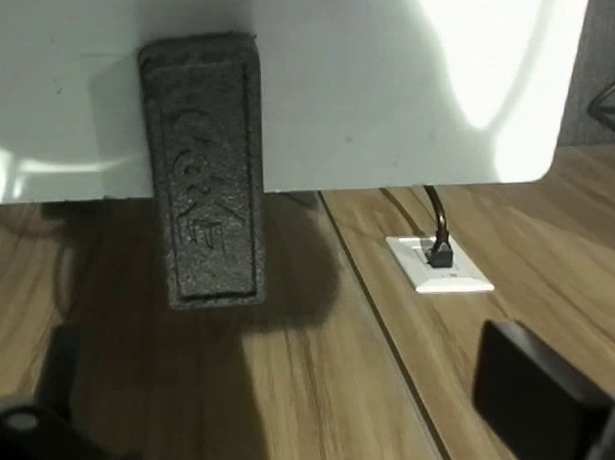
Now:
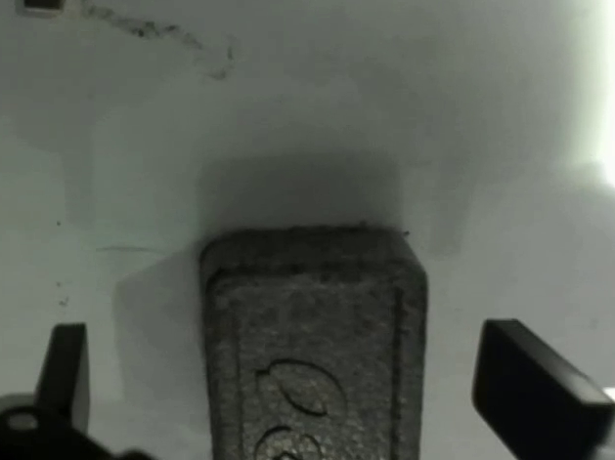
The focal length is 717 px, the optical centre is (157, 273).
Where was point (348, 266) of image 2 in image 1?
[214, 51]
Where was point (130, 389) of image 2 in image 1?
[101, 144]
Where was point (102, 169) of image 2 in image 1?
[77, 5]
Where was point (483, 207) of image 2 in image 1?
[299, 19]
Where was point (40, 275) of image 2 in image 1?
[43, 75]
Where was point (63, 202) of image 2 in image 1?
[54, 27]
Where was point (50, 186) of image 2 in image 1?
[46, 17]
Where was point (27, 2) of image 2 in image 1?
out of view
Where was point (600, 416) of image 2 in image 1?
on the gripper
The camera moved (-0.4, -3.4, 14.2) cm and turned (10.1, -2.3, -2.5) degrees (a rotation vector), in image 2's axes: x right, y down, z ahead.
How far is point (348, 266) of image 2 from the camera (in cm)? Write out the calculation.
Match in image 1: (214, 51)
Lens distortion: small
Without the rotation = (214, 51) rotated by (-10.1, 2.3, 2.5) degrees = (247, 186)
Disparity in x = 247 - 348 = -101 px
Pixels from centre = 247 - 157 = 90 px
Depth = (focal length × move right - pixels from centre × move ahead) / disparity = (717 × (-0.4) - 90 × 14.2) / (-101) = (-286.8 - 1278) / (-101) = -1564.8 / (-101) = 15.5 cm
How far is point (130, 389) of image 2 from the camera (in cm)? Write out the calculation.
Match in image 1: (101, 144)
Lens distortion: small
Without the rotation = (101, 144) rotated by (-10.1, 2.3, 2.5) degrees = (133, 270)
Disparity in y = 270 - 389 = -119 px
Pixels from centre = 270 - 273 = -3 px
Depth = (focal length × move down - pixels from centre × move ahead) / disparity = (717 × (-3.4) - (-3) × 14.2) / (-119) = (-2437.8 - (-42.6)) / (-119) = -2395.2 / (-119) = 20.1 cm
